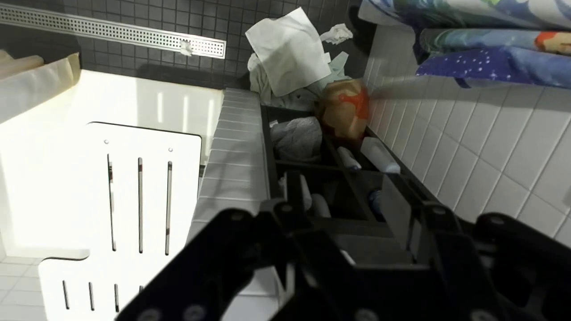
[INFO] range to the surface at (392, 97): 1.18 meters.
[INFO] the surface at (314, 54) camera range: 1.39 meters.
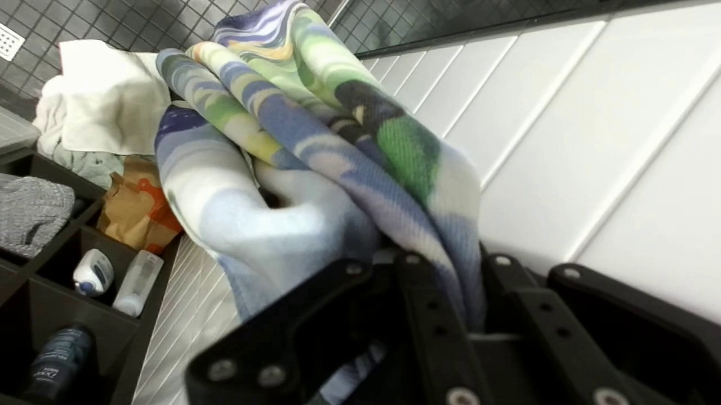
[INFO] range to the surface at (102, 26): 1.18 meters.
[INFO] the surface at (31, 134) camera range: 1.12 meters.
